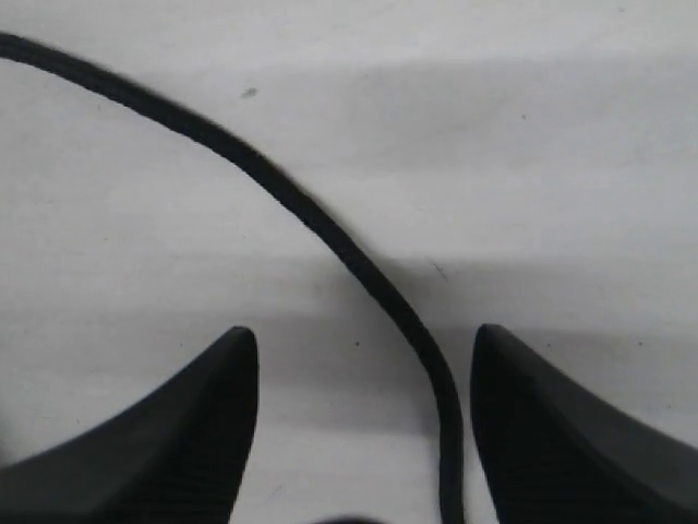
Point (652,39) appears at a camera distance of 14.0 cm.
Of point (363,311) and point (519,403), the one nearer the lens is point (519,403).
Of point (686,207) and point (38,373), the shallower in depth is point (686,207).
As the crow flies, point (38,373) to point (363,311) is 11.9 cm.
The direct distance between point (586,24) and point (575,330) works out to 8.5 cm.
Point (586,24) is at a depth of 14.2 cm.
